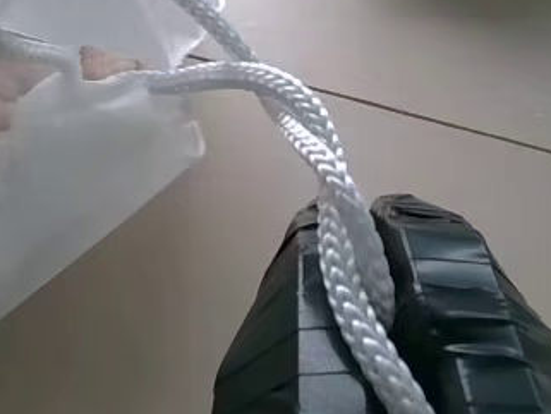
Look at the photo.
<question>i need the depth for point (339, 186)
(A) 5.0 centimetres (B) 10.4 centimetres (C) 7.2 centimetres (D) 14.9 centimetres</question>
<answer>C</answer>
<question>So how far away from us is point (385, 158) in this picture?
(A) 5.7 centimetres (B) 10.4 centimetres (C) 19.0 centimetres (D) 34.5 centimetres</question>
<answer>C</answer>
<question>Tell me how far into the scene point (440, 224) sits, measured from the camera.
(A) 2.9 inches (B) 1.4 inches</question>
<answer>A</answer>
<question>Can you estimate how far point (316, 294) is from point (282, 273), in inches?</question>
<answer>0.3 inches</answer>
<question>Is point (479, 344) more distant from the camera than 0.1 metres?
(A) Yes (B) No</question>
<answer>B</answer>
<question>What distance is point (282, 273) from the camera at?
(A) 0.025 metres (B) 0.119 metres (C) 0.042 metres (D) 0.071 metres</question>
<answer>D</answer>
